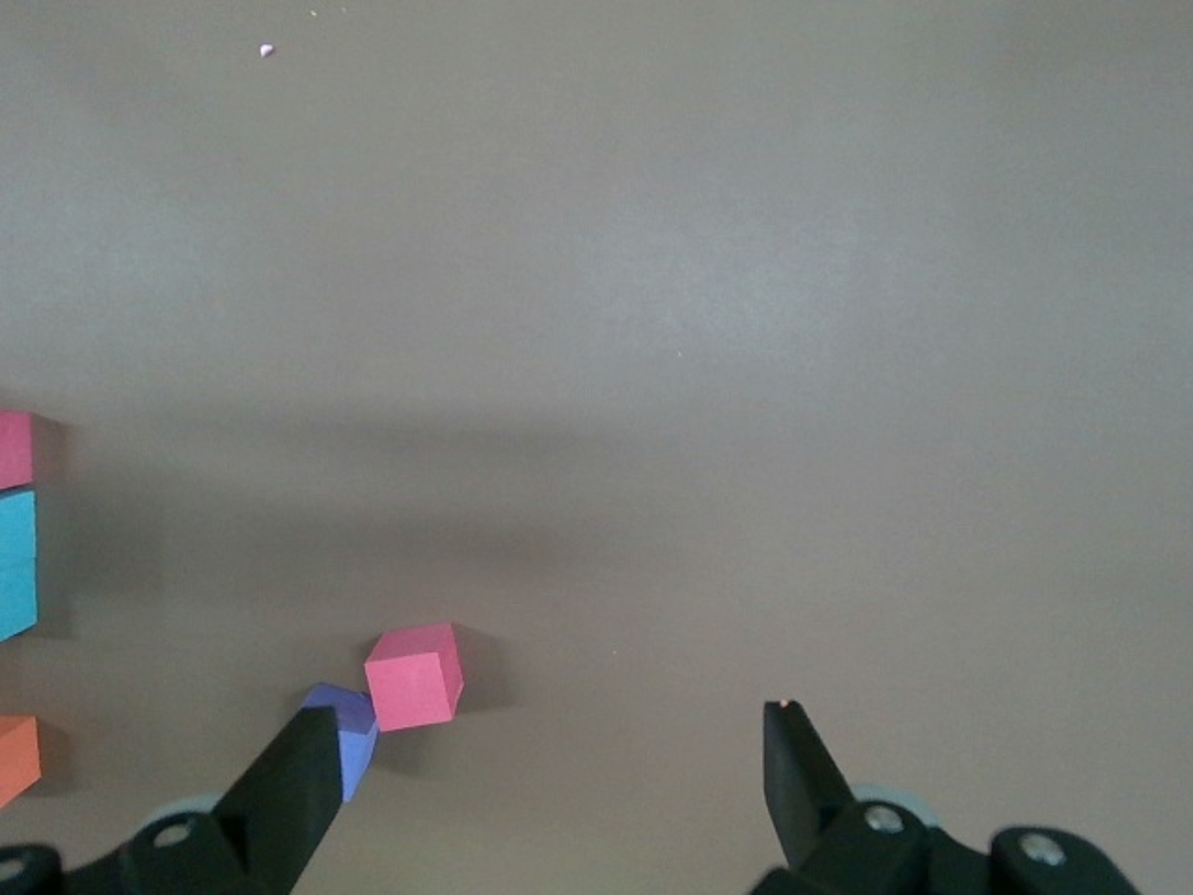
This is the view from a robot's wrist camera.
| true width of the pink cube at column 412, row 666 | 7.1 centimeters |
| the pink cube at column 412, row 666 range from camera | 55.7 centimeters |
